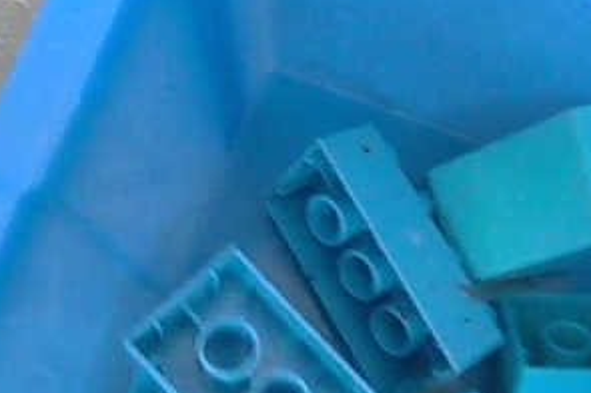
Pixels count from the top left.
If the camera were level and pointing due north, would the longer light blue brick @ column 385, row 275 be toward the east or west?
East.
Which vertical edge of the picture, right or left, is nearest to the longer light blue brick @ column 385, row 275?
Right.
